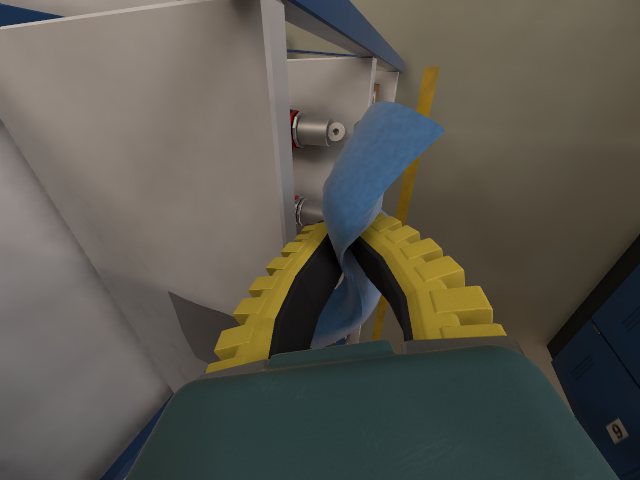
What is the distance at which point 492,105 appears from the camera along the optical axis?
845mm

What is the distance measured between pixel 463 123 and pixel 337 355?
110.4cm

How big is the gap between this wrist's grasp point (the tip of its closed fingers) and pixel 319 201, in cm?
52.3

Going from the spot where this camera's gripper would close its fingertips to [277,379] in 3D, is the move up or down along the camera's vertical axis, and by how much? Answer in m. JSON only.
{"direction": "down", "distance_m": 0.030}

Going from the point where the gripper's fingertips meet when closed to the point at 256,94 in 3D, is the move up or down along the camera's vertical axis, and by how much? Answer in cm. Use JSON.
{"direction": "up", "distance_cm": 11.4}

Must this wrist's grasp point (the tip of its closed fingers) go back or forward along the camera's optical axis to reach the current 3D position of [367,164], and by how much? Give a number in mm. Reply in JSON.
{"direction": "back", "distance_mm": 45}

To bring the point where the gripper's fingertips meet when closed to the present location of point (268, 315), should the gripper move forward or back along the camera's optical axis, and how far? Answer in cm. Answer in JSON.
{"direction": "back", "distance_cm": 5.4}

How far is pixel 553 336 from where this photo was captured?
1188 millimetres

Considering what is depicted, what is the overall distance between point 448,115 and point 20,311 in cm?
127.0

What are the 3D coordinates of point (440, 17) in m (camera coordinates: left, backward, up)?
(-0.396, -0.785, 0.732)

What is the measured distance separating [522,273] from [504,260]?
0.332ft

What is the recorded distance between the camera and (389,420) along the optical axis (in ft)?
0.124

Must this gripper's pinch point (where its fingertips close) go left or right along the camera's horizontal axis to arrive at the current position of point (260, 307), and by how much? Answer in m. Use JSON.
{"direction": "left", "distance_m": 0.037}

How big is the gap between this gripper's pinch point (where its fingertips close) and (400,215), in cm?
110.3

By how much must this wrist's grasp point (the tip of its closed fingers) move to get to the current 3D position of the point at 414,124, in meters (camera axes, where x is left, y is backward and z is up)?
(-0.020, 0.050, 0.043)

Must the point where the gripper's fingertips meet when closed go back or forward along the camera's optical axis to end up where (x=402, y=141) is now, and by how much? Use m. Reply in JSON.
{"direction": "back", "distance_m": 0.050}

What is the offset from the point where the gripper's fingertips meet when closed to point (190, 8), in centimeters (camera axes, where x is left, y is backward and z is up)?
(10.9, -3.4, 16.8)

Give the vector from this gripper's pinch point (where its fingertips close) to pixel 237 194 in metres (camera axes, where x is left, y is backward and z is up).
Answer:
(0.100, -0.106, 0.046)

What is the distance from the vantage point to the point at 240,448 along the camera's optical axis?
42 mm

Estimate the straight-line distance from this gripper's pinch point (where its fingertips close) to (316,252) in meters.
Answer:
0.032
